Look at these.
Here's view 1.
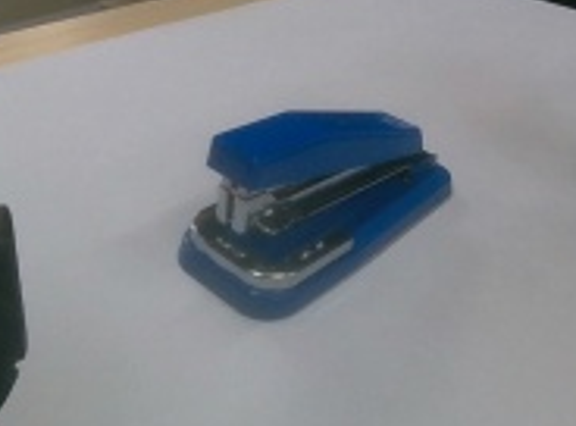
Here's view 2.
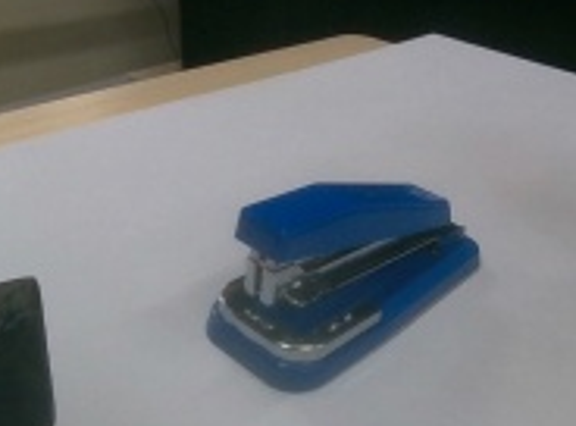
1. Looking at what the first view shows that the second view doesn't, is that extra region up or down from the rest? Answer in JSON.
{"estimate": "down"}
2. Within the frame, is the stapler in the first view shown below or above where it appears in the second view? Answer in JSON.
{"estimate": "above"}
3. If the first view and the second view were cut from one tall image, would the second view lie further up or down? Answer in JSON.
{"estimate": "up"}
